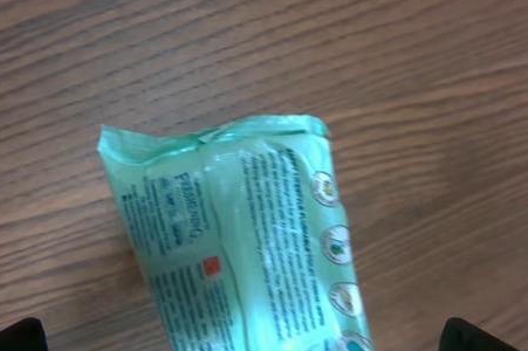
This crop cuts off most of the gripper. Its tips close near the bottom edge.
the teal packet at (x=226, y=193) gripper-relative location - left by 0.00m, up by 0.02m and forward by 0.03m
